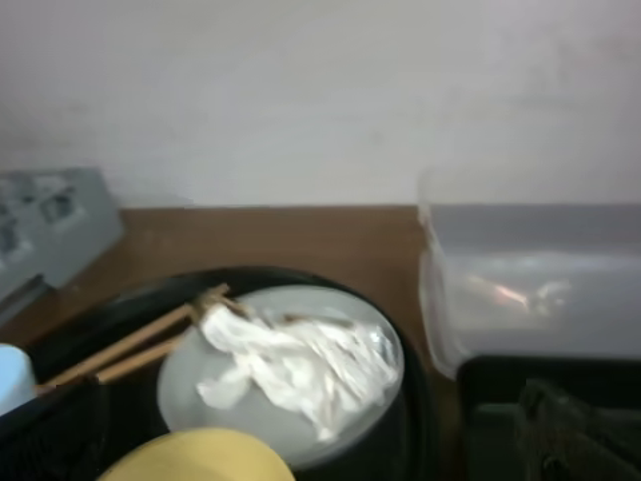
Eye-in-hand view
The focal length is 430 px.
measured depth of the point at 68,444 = 80mm
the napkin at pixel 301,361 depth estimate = 330mm
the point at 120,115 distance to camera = 654mm
